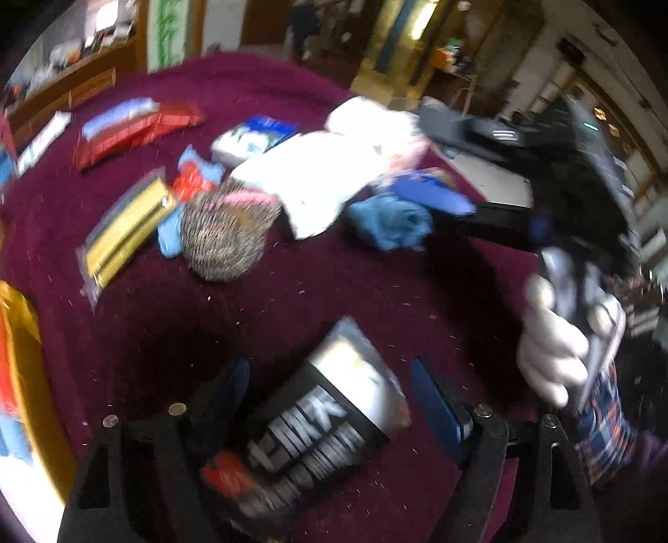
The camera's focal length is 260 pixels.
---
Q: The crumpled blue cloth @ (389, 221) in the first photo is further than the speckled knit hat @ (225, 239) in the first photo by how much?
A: Depth difference is 0.035 m.
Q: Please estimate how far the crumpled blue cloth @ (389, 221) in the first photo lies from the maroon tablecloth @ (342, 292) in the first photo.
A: 0.059 m
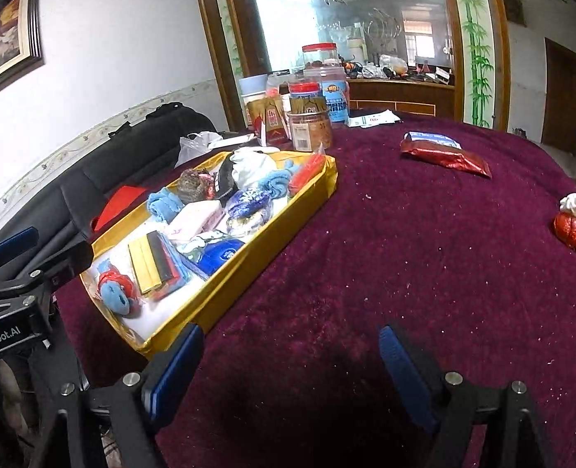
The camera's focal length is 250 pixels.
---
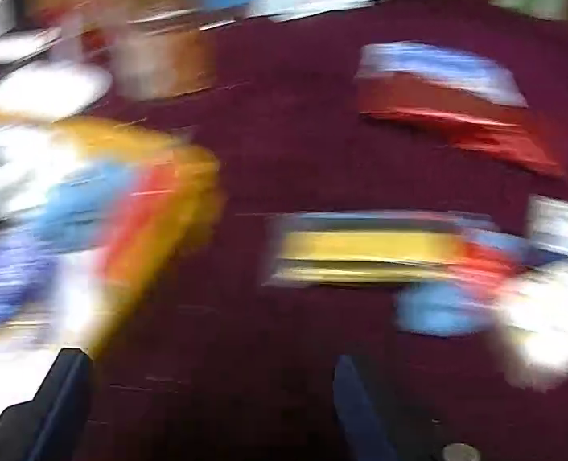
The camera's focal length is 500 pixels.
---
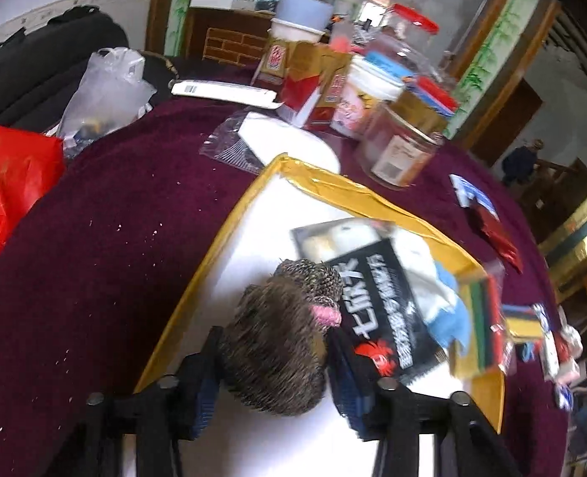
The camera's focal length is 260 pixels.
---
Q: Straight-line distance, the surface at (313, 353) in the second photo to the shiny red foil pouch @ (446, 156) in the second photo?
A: Around 0.384 m, point to point.
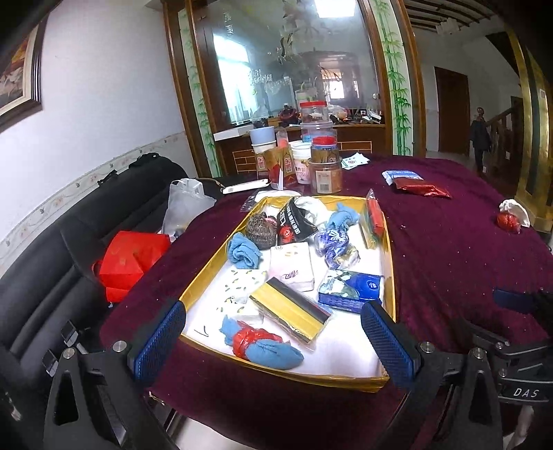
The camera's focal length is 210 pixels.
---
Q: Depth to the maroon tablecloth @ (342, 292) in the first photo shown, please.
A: Its depth is about 0.180 m.
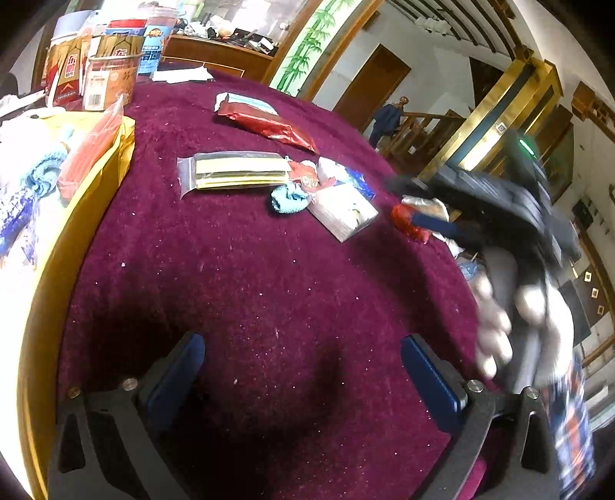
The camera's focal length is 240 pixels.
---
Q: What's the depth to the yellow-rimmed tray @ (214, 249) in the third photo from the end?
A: The camera is 0.119 m from the yellow-rimmed tray @ (214, 249) in the third photo from the end.
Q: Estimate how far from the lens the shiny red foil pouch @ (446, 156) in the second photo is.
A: I'd say 0.356 m.
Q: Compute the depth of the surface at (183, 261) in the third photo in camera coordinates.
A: Close to 0.276 m.
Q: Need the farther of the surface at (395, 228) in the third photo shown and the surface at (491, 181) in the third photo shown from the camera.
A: The surface at (491, 181) in the third photo shown is deeper.
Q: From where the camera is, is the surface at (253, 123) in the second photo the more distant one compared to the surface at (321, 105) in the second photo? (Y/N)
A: Y
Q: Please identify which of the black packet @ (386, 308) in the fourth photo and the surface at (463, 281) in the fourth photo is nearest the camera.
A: Going with the black packet @ (386, 308) in the fourth photo.
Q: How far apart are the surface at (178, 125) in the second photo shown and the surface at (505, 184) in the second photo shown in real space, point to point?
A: 1.542 m or so.
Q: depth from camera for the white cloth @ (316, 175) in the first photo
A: Approximately 0.170 m.
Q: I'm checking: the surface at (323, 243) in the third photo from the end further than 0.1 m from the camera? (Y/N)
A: Y
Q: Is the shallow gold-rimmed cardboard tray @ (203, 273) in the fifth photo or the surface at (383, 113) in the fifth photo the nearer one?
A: That's the shallow gold-rimmed cardboard tray @ (203, 273) in the fifth photo.
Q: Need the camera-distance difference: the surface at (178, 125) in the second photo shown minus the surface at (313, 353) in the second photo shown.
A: I'd say 1.156 m.
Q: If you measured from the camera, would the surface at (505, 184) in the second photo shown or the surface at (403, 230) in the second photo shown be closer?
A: That would be the surface at (403, 230) in the second photo shown.
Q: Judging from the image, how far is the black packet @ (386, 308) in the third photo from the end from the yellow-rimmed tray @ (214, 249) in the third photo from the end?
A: Around 0.095 m.
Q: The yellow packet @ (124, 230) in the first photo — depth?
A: It's 0.128 m away.
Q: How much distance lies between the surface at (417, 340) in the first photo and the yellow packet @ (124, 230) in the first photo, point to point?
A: approx 0.221 m
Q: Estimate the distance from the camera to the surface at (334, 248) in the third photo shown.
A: Depth: 0.262 m.
